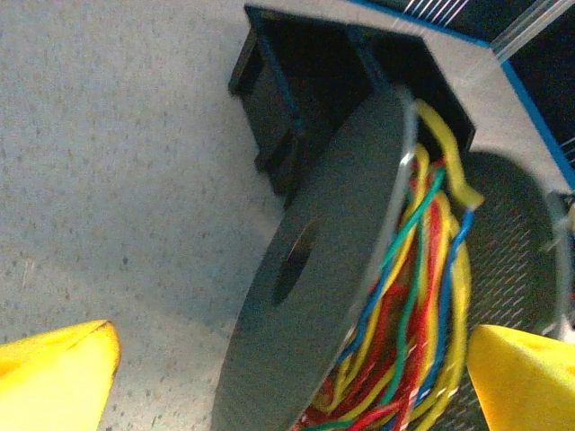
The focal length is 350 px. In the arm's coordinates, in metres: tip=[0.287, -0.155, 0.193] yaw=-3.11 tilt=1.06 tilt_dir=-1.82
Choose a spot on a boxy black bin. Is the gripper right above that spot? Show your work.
Boxy black bin: pixel (304, 71)
Where the gripper would land: (176, 385)
Error right in the image ≈ 0.082 m
Error up in the image ≈ 0.319 m
Image right, in the arm's axes = (cos(yaw), sin(yaw)) = (cos(-3.11), sin(-3.11)) = (-1.000, -0.032)
Image up, in the arm's axes = (-sin(yaw), cos(yaw)) = (0.032, -1.000)
Move = error right × image right + error up × image up = 0.082 × (-1.000, -0.032) + 0.319 × (0.032, -1.000) = (-0.072, -0.322) m
Goal = tip + move = (0.287, -0.155) + (-0.072, -0.322) = (0.215, -0.477) m
Length of the move = √((-0.072)² + (-0.322)²) = 0.330 m
Lined up (within 0.02 m)? 0.330 ≥ 0.02, so no
